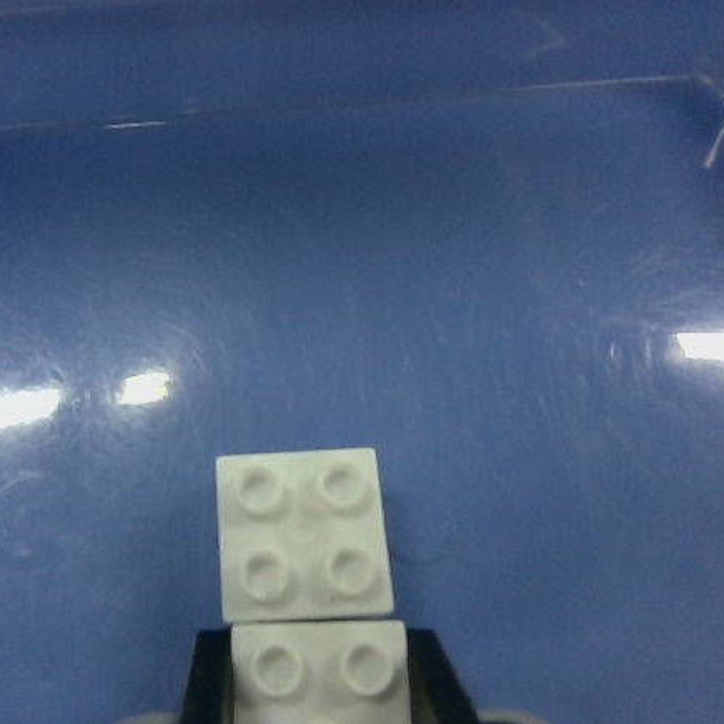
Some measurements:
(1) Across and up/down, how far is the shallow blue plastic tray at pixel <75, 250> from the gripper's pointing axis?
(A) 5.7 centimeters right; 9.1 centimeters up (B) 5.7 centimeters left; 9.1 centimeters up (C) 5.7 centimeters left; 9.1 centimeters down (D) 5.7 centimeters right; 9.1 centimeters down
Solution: B
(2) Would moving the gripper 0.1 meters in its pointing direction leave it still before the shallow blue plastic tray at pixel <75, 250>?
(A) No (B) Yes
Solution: A
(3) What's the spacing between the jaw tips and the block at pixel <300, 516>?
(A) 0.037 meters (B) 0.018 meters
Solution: A
